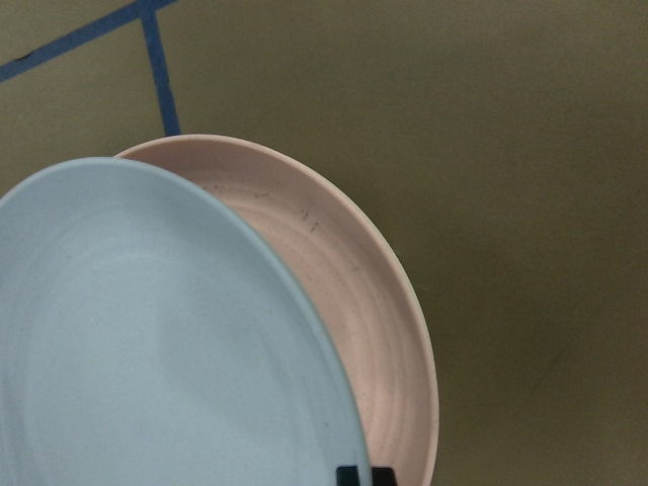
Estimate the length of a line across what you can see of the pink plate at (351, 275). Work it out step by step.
Real size ≈ 15.5 cm
Edge pixels: (200, 134), (438, 424)
Apparent size = √((438 − 200)² + (424 − 134)²) = 375 px
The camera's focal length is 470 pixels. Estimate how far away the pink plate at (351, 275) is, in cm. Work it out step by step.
Depth = focal length × real size ÷ apparent size = 470 × 15.5 ÷ 375 = 19.4 cm
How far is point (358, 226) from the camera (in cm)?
18.7
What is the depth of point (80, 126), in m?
0.276
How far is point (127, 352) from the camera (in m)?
0.199
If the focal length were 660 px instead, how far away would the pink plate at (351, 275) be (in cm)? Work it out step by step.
Depth = focal length × real size ÷ apparent size = 660 × 15.5 ÷ 375 = 27.3 cm
